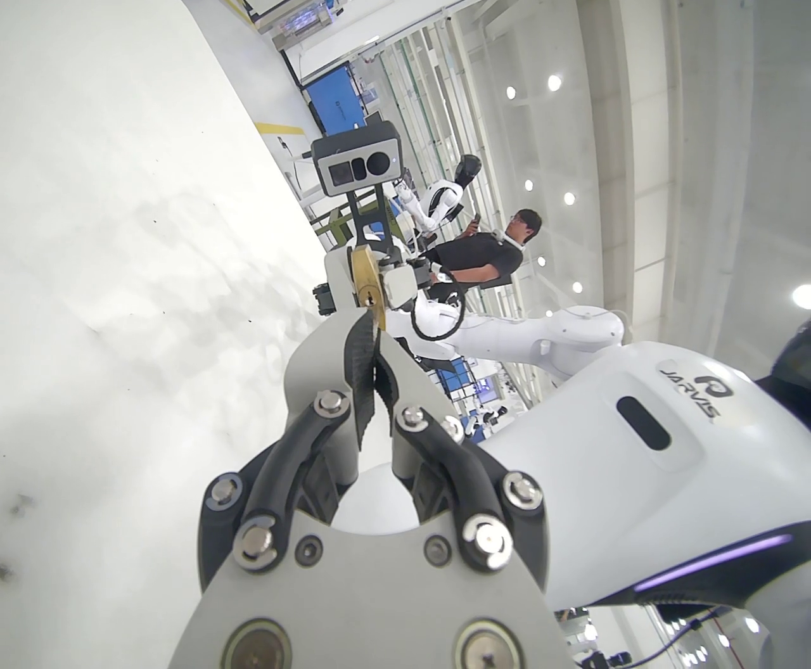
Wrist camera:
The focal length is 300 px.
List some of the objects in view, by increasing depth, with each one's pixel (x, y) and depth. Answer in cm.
blue screen: [334, 97]; 465.0 cm
blue screen: [485, 389]; 542.6 cm

